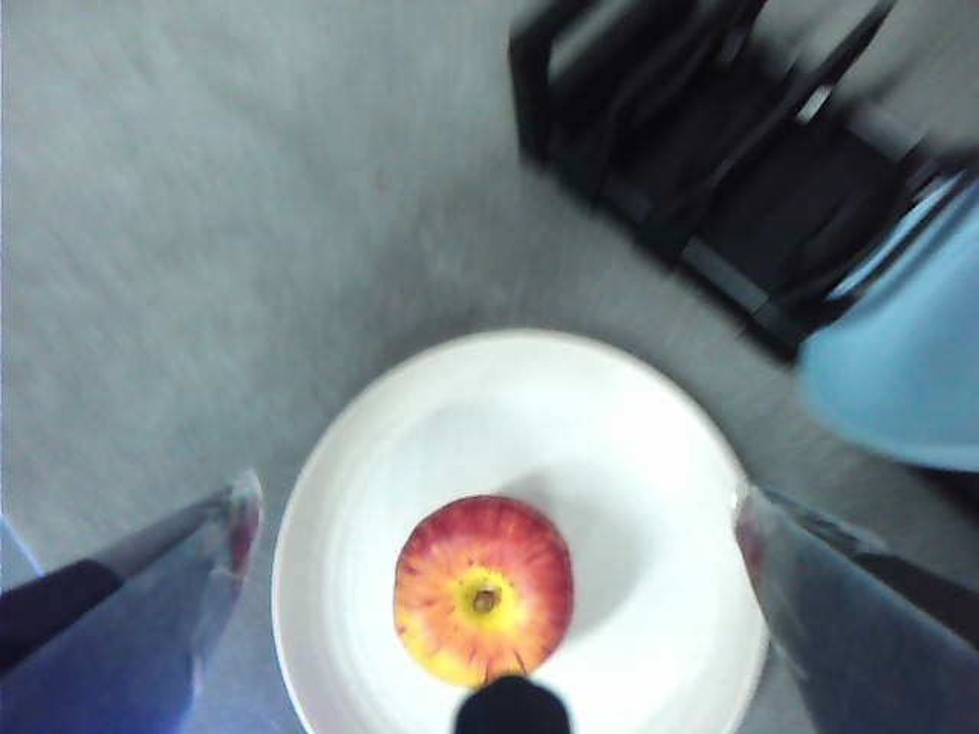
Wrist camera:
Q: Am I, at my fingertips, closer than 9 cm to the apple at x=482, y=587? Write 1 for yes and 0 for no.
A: 0
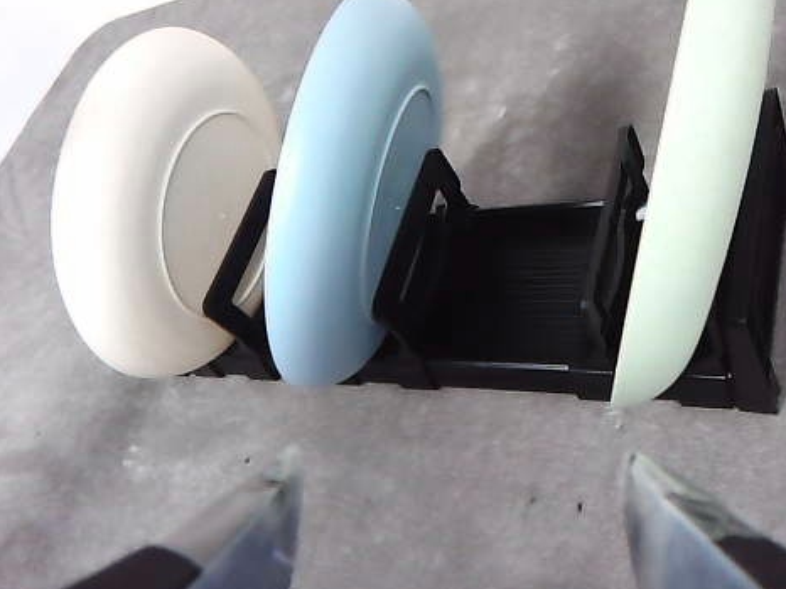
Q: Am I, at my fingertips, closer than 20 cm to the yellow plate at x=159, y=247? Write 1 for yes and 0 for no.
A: 0
